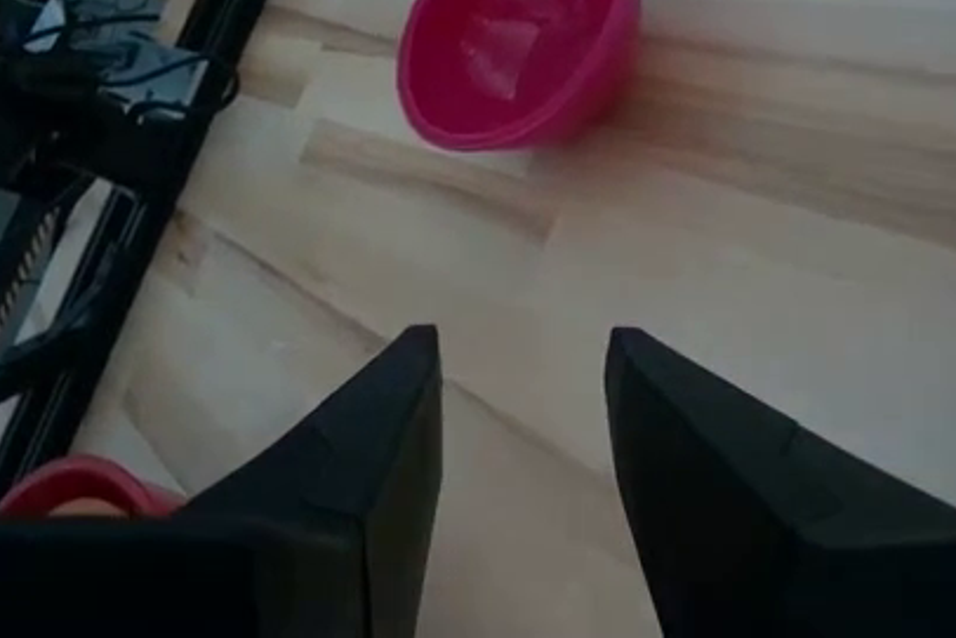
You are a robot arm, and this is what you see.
Tell me how much farther the gripper must advance to line up with the pink bowl located at (521,34). Measure in centimeters. Just the number. -> 25
image from the wrist: is it up or down to get on the pink bowl located at (521,34) -> up
